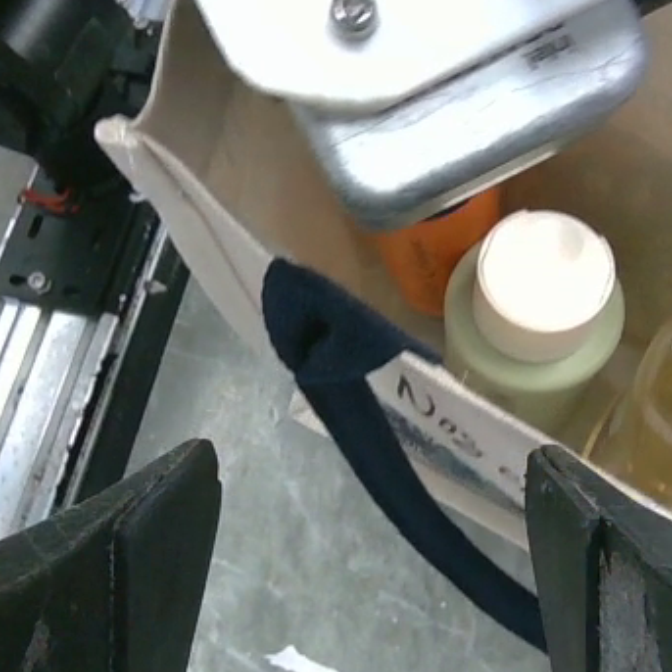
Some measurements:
Estimate the left/right move needed to align the gripper with the orange bottle seen at (422, 253). I need it in mm. right 11 millimetres
What is the forward (approach-axis) distance from the jaw tips to the navy strap seen at (332, 339), in mm? 26 millimetres
Is the pointing axis of your fingers within 30 millimetres of the navy strap seen at (332, 339)? Return a boolean. true
At what distance from the camera does the orange bottle seen at (422, 253) appear, in mm? 313 millimetres
